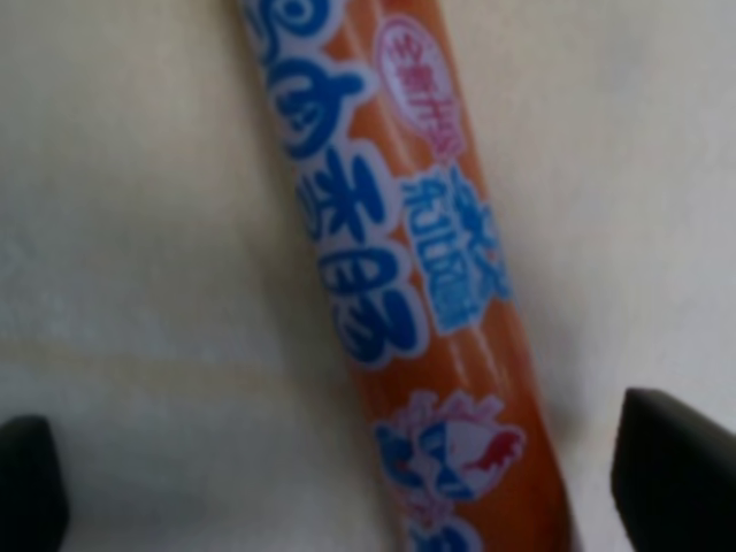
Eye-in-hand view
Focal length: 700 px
Q1. Do you think point (378, 384) or point (381, 526) is closer to the camera? Return JSON.
A1. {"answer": "point (378, 384)"}

Q2. Find the distance between point (584, 199) and the camera. (in millimeters) A rough figure will do. Return JSON.
A2. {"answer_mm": 129}

Q3. What depth does the camera see point (6, 236) at (millimeters)? A rough figure will do. Return JSON.
A3. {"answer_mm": 110}

